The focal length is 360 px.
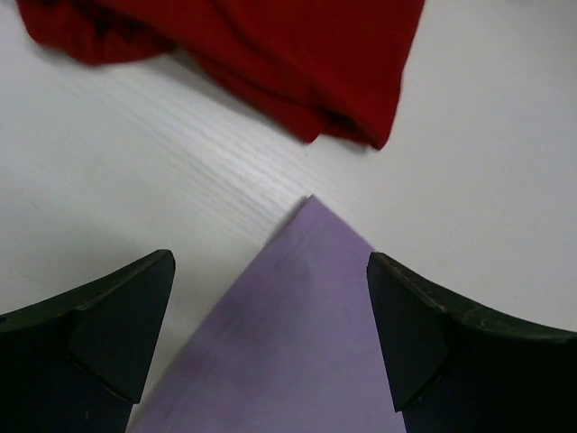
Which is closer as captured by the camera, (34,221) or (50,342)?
(50,342)

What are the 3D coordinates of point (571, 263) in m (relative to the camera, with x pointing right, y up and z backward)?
(0.244, -0.037, -0.295)

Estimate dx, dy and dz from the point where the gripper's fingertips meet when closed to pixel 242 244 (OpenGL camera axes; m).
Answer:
(-0.019, 0.002, -0.067)

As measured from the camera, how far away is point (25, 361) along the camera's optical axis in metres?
0.065

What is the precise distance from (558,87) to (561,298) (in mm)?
176

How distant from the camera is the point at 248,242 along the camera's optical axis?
217 mm

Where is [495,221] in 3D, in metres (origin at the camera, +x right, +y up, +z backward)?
(0.166, -0.001, -0.272)

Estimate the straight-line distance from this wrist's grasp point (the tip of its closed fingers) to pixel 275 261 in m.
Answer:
0.069

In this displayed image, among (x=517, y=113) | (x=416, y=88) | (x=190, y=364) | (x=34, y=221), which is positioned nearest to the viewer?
(x=34, y=221)

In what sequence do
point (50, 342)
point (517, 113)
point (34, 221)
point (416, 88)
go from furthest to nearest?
point (517, 113), point (416, 88), point (34, 221), point (50, 342)

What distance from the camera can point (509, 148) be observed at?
0.277 metres

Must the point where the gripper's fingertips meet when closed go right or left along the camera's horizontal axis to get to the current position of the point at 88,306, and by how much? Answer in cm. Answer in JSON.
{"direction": "left", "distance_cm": 4.2}

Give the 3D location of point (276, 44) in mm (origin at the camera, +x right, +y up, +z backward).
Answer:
(-3, 92, -185)

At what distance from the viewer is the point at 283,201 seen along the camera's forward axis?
22.4cm

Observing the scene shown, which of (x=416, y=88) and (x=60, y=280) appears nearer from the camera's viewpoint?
(x=60, y=280)

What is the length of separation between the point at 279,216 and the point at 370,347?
10.9 cm

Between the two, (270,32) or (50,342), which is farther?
(270,32)

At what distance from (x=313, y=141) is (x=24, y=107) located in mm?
158

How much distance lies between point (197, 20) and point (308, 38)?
61 mm

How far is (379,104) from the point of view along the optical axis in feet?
0.709

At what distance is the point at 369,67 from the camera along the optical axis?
0.212 metres

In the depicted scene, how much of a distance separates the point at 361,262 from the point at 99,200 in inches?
6.46

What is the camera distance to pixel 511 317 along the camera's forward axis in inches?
3.15

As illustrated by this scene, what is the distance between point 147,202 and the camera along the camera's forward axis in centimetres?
20.0

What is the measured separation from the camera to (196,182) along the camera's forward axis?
208mm

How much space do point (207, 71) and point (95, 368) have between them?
0.157 metres

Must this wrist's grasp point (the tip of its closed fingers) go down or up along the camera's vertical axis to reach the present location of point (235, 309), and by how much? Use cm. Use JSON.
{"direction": "down", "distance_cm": 3.7}
